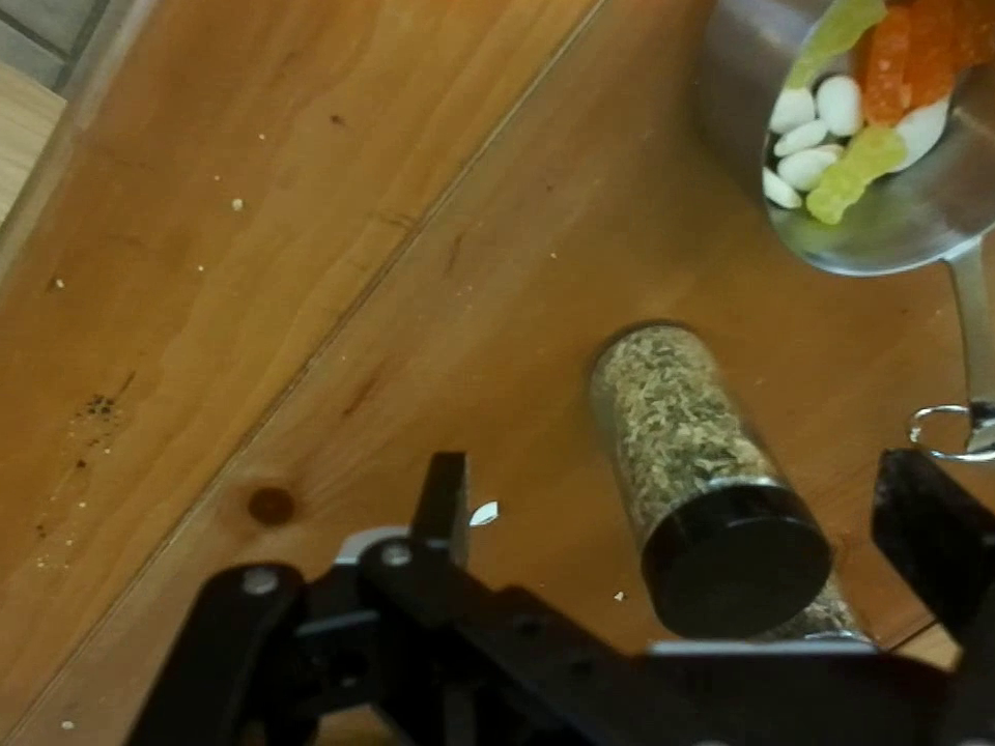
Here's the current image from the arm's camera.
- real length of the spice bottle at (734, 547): 0.095 m
